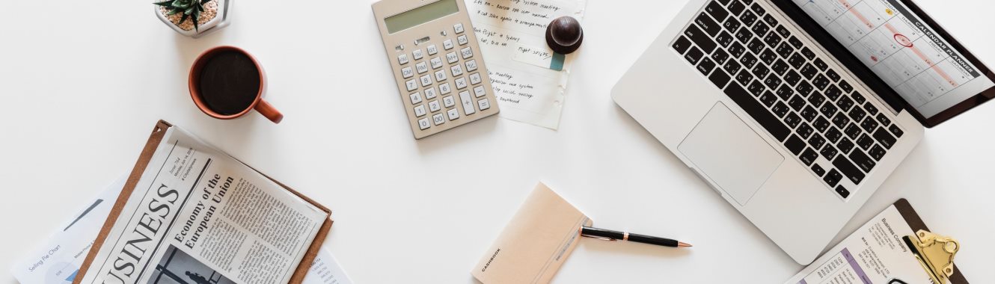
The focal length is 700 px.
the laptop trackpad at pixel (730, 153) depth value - 82 cm.
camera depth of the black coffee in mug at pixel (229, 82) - 80 cm.
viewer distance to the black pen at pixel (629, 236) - 84 cm.
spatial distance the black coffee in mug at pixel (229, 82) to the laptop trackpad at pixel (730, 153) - 59 cm.
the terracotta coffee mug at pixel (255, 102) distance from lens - 77 cm.
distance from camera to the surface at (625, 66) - 86 cm.
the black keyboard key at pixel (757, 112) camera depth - 81 cm.
